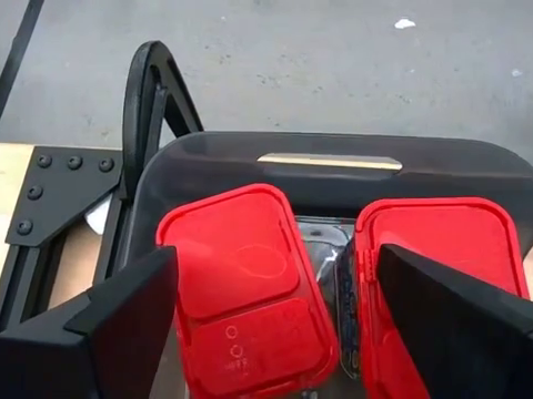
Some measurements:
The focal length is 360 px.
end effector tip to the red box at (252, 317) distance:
1.7 cm.
